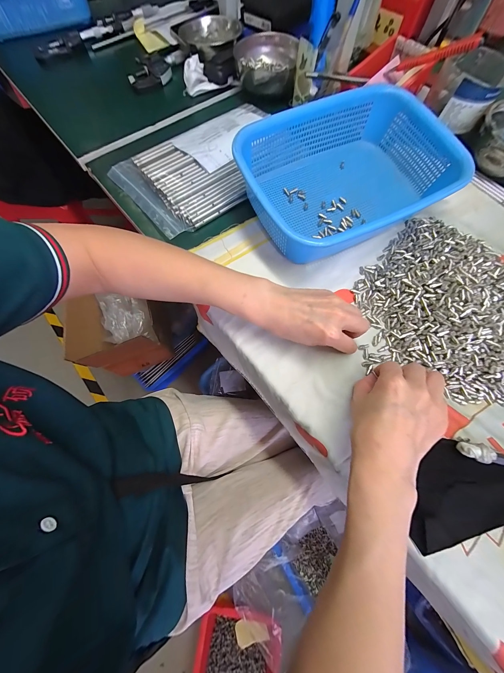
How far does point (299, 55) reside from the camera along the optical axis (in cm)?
38.9

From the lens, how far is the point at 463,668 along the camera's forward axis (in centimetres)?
54.4

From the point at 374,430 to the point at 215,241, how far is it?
31.1 cm

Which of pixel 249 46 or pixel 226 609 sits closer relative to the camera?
pixel 249 46

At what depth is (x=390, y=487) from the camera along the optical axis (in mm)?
188

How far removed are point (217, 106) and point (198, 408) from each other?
1.933 ft

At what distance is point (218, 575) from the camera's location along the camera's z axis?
1.144 feet

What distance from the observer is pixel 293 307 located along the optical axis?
248 millimetres

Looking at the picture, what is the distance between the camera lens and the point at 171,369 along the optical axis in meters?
0.949

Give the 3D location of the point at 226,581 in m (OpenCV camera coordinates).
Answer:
(-0.038, 0.366, 0.359)

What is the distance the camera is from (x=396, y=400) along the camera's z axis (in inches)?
8.14

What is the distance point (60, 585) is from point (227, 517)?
26.2 cm

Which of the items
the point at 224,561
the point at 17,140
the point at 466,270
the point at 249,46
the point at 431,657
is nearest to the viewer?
the point at 466,270

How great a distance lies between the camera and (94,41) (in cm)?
55.1

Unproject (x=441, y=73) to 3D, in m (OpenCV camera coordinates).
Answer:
(0.301, -0.418, 0.382)

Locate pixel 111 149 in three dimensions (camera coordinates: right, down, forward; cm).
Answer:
(-25.0, -33.3, 42.8)

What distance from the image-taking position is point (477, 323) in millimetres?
283

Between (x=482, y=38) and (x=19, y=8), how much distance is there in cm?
92.5

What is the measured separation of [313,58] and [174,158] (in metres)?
0.263

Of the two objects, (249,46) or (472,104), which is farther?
(249,46)

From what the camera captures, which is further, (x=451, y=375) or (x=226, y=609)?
(x=226, y=609)

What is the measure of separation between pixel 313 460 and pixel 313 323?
0.813 feet

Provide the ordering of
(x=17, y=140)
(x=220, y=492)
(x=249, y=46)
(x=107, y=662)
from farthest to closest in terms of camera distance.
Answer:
(x=17, y=140) → (x=249, y=46) → (x=220, y=492) → (x=107, y=662)
